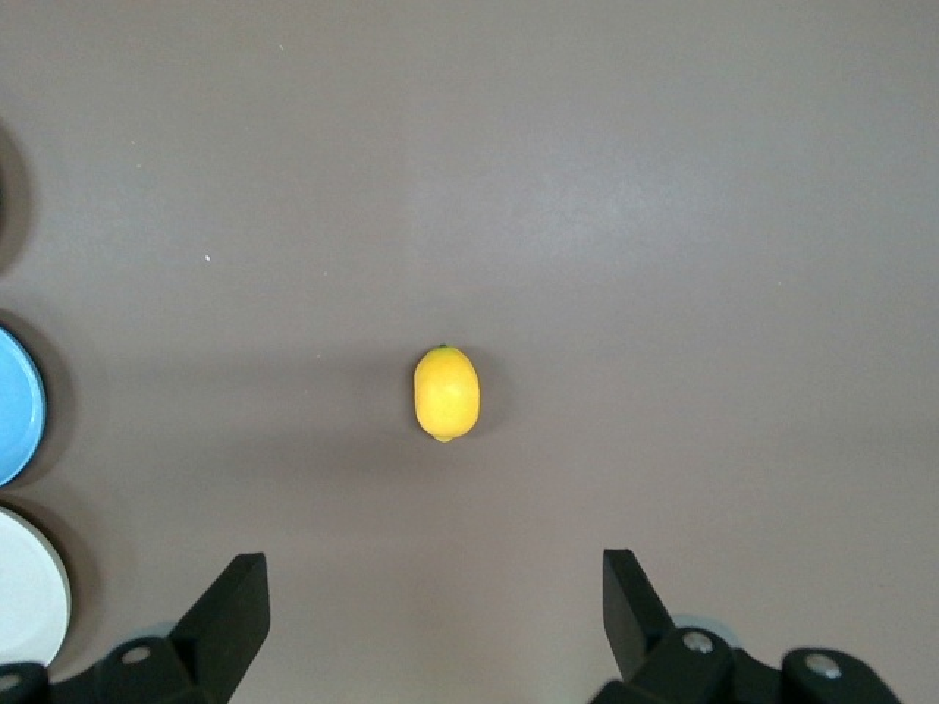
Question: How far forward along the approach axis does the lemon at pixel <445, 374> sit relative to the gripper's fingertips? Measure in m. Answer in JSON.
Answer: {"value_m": 0.352}

